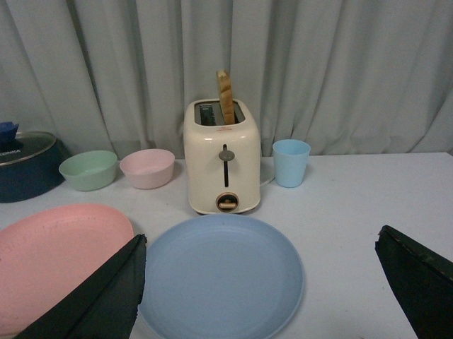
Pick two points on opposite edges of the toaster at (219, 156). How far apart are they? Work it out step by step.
Physical span ≈ 12.9 cm
Opposite edges: (185, 158), (261, 154)
Span in pixels = √((261 − 185)² + (158 − 154)²) = 76 px
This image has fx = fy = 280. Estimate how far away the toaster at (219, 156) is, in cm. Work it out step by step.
Depth = focal length × physical span / span in pixels = 280 × 12.9 / 76 = 47.5 cm
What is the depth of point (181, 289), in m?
0.382
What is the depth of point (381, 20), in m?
0.545
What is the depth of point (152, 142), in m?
0.698
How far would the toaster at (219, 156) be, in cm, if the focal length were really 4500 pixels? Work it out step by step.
Depth = focal length × physical span / span in pixels = 4500 × 12.9 / 76 = 763.8 cm
